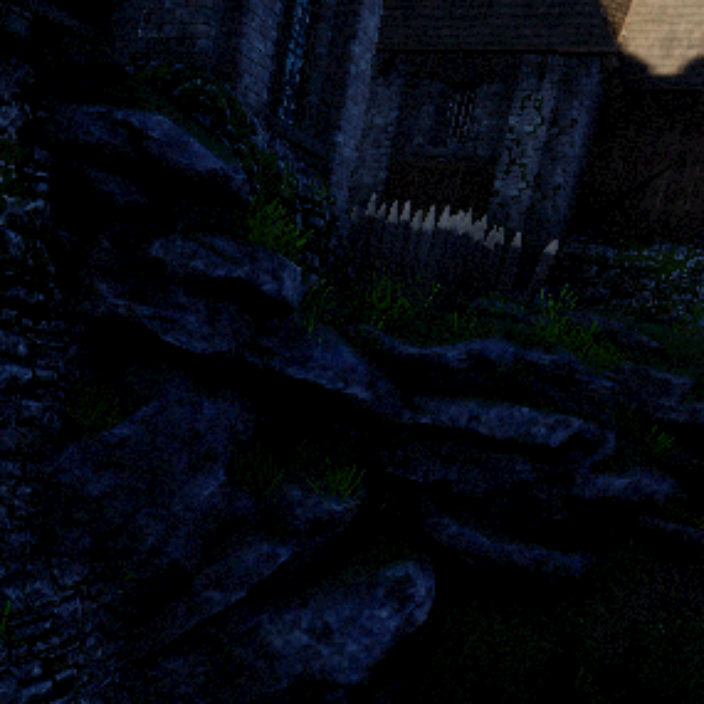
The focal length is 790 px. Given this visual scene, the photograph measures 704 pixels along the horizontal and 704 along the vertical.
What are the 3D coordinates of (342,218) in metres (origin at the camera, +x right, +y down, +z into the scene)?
(-0.33, -2.47, 16.50)

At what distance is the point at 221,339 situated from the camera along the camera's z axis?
34.8 feet

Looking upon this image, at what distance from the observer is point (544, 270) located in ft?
64.0

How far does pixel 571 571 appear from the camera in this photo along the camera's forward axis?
15.5m

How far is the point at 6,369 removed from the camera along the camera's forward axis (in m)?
8.60

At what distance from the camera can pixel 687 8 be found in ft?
81.0

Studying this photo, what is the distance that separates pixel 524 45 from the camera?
2167cm

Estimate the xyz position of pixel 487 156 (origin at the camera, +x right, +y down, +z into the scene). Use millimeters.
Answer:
(3208, -4691, 22320)

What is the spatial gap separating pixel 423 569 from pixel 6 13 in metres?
9.58

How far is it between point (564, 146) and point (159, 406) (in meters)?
14.6

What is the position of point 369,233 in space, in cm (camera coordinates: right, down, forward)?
(21, -232, 1756)

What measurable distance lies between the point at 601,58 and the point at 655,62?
11.4ft

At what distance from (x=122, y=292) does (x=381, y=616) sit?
20.6ft

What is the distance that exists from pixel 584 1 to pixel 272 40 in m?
11.9

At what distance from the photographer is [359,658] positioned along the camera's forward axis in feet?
38.8

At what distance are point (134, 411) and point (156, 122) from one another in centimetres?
351

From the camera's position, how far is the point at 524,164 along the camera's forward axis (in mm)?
21798

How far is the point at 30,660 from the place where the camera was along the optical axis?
9261mm
